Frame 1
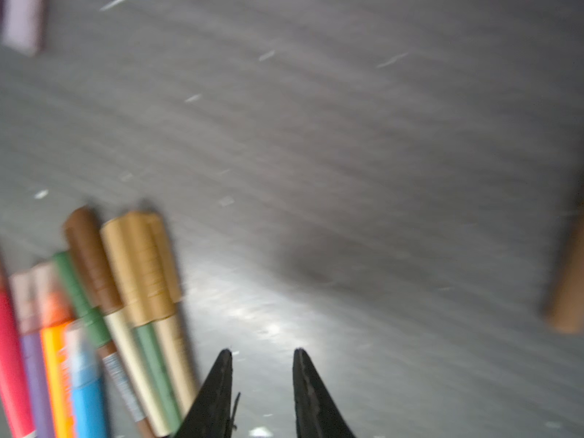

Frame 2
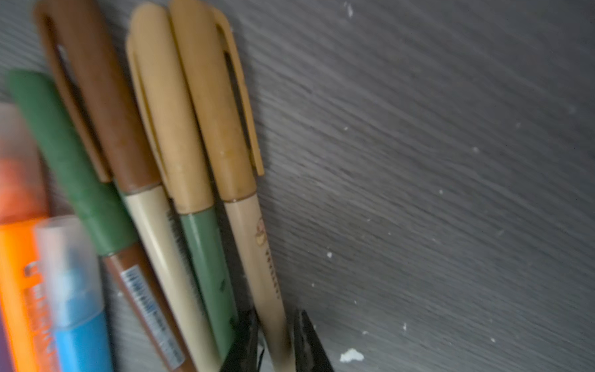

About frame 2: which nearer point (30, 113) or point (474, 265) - point (30, 113)
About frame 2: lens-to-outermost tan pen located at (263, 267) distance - 3 inches
